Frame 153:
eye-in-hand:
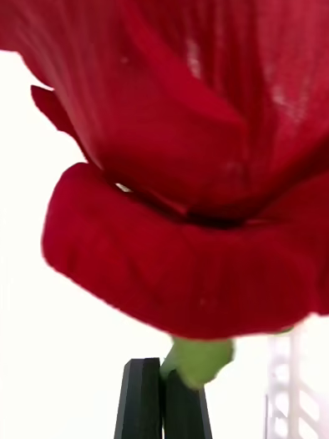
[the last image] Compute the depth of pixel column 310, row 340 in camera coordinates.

About 29.0 cm

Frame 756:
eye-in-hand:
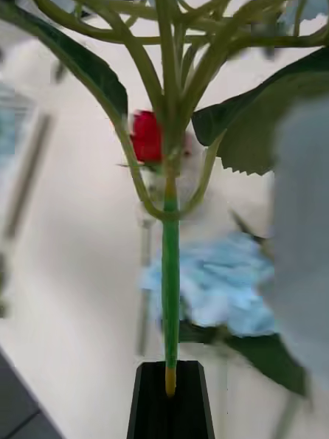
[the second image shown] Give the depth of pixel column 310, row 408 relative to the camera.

About 24.8 cm

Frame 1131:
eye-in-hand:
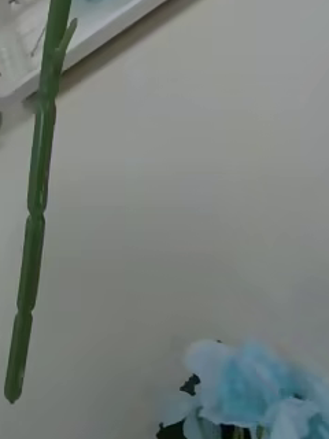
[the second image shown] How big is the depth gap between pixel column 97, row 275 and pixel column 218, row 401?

About 15.4 cm

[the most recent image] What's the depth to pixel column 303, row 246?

About 43.0 cm

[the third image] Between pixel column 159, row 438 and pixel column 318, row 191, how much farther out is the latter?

About 7.8 cm

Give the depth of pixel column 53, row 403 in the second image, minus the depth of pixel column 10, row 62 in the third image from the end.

20.2 cm

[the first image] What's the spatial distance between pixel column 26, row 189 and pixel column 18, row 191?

About 0.8 cm

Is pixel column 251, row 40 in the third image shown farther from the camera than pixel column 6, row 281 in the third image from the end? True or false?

True

